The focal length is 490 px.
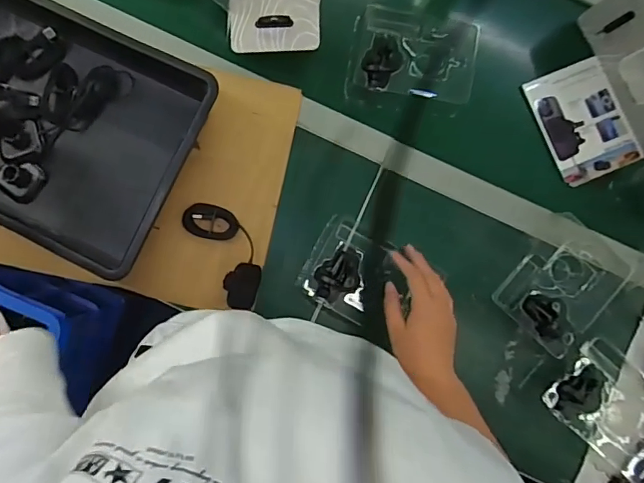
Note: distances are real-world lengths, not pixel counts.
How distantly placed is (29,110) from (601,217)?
0.82m

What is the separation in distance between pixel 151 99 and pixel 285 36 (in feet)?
0.66

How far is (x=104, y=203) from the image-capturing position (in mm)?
636

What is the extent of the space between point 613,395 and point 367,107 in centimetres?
48.9

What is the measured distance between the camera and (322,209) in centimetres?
71.0

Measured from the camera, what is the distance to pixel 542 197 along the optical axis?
0.77m

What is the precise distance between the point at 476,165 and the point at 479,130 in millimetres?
55

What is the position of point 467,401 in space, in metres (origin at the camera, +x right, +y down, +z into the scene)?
(0.145, 0.163, 0.544)

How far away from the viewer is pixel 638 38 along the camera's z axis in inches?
26.95

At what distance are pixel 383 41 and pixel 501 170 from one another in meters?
0.27

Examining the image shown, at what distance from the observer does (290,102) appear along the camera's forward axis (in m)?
0.66

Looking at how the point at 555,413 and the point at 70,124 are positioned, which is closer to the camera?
the point at 70,124

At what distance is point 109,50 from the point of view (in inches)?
25.69

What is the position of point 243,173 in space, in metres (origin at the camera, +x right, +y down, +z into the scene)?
(-0.113, -0.097, 0.662)

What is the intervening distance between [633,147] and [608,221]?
0.366 ft

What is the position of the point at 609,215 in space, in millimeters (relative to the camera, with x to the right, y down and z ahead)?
(404, -42, 769)

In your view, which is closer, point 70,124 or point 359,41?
point 70,124

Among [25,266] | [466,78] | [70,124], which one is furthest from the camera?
[25,266]

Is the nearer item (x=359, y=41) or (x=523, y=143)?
(x=359, y=41)

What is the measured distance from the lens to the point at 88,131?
62.2 centimetres

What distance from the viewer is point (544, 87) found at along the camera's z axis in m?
0.74

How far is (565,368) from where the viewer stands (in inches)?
27.00

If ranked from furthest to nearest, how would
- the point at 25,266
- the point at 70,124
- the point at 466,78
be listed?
the point at 25,266
the point at 466,78
the point at 70,124
